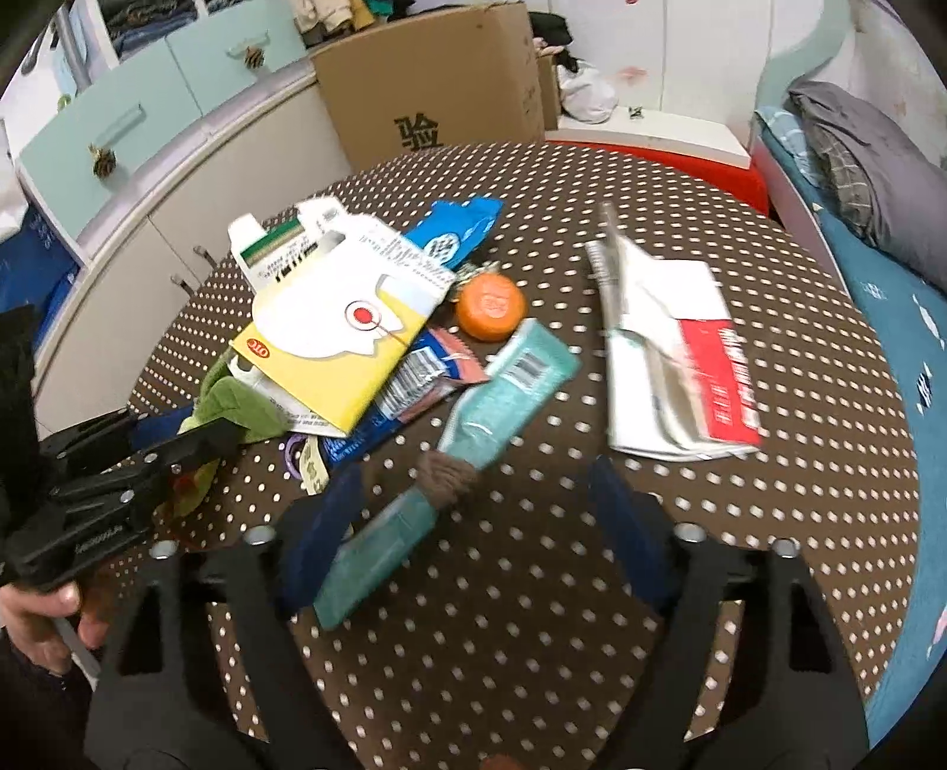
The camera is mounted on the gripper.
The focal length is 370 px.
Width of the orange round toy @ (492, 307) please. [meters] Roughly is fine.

0.03 m wide.

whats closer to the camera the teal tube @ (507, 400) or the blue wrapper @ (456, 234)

It's the teal tube.

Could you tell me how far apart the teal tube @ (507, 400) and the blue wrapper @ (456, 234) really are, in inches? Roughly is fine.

They're about 4 in apart.

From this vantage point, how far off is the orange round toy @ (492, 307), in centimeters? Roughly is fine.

The depth is 16 cm.

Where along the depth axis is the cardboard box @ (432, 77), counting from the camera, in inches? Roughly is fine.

22 in or so.

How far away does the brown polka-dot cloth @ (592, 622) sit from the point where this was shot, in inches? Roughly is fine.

Estimated at 4 in.

